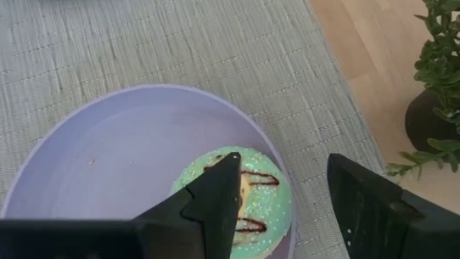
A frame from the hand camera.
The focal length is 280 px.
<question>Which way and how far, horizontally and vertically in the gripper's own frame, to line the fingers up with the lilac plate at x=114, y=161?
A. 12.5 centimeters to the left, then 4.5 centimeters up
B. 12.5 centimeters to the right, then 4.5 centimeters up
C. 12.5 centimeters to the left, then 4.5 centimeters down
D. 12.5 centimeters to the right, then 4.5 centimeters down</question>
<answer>C</answer>
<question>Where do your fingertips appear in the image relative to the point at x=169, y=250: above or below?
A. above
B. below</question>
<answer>A</answer>
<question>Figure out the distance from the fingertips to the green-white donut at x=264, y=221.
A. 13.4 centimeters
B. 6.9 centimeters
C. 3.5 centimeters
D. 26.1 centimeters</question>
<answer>B</answer>
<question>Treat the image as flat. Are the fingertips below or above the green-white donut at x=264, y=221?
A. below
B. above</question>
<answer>B</answer>
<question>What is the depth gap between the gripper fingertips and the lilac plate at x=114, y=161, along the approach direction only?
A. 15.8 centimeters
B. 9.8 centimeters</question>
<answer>B</answer>
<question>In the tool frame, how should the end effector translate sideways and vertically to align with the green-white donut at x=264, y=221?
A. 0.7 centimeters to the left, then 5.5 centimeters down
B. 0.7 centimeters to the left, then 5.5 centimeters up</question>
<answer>A</answer>
